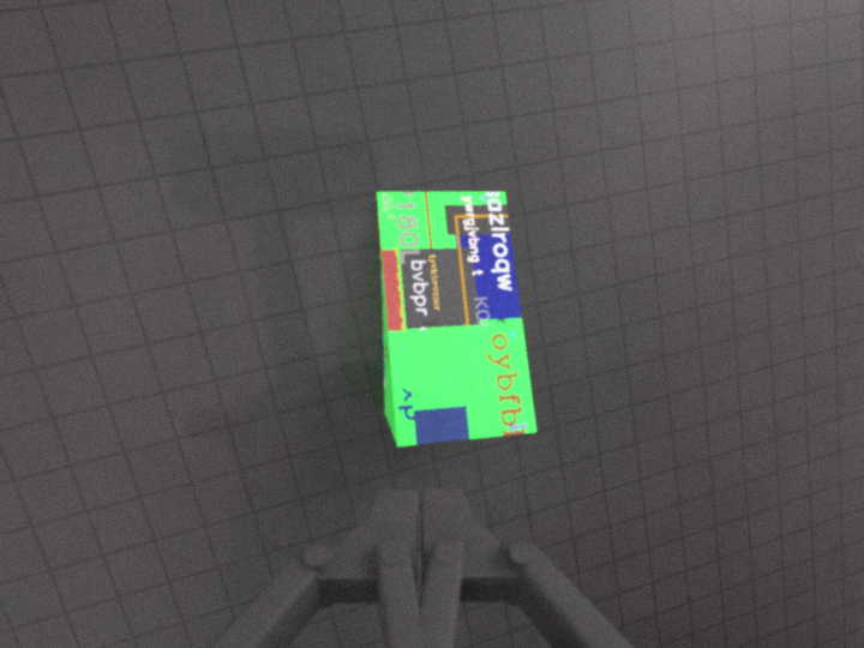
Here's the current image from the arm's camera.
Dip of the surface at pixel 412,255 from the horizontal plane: 22 deg
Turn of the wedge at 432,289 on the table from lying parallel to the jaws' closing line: 89 deg
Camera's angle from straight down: 16 deg
